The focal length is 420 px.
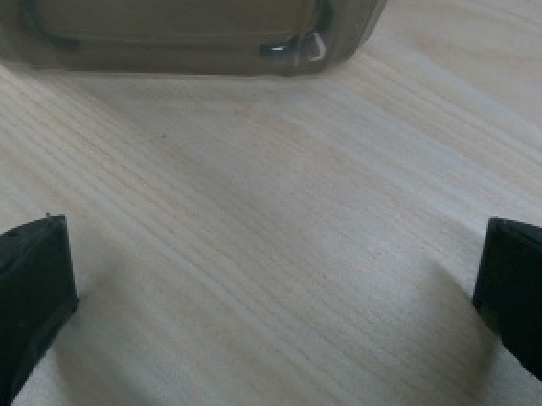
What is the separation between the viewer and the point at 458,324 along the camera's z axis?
0.100 m

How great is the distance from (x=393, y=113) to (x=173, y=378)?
0.094 meters

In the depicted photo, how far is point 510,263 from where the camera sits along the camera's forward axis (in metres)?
0.081

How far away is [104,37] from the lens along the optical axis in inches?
5.22

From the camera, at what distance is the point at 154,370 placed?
0.090m

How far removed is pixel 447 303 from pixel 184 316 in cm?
6.2

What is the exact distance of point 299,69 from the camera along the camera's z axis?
0.132 metres

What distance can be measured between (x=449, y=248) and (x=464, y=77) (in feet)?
0.195

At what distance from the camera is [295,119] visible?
0.123 metres

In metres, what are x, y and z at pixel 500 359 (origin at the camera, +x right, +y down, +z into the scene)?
(0.051, 0.035, 0.097)

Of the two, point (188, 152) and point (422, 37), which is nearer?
point (188, 152)

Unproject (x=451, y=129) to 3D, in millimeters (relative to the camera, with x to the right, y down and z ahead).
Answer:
(52, -22, 126)

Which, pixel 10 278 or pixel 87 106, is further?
pixel 87 106

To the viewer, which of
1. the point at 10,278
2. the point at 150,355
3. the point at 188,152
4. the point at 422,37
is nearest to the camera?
the point at 10,278

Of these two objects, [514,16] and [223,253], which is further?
[514,16]

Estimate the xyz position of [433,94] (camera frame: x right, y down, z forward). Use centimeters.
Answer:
(4.9, -3.3, 13.1)

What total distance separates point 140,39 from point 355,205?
87mm

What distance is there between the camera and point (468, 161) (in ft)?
0.397

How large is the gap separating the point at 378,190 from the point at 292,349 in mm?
48

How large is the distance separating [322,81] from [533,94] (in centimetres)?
6.4

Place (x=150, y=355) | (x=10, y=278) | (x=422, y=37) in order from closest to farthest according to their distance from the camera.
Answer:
(x=10, y=278)
(x=150, y=355)
(x=422, y=37)

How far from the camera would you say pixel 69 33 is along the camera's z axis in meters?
0.132

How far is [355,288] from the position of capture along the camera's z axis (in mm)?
102
